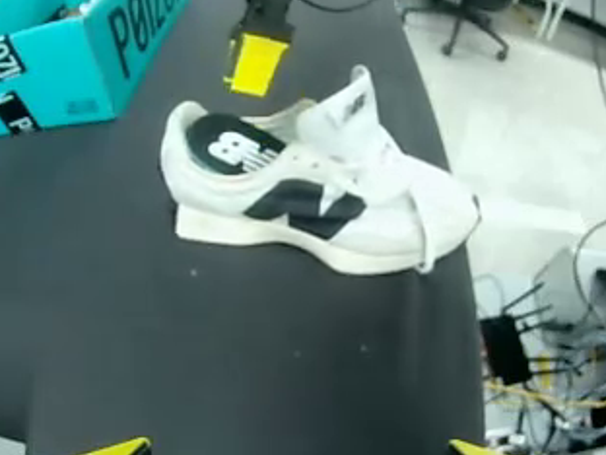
camera range to pixel (393,214):
34 cm
measured distance pixel (96,251) to pixel (601,115):
266 cm
range to pixel (482,245):
133 cm
pixel (482,245)–pixel (465,92) distance:
92 cm
Distance (pixel (100,251), pixel (393,214)):
28 cm
range to pixel (601,115):
195 cm
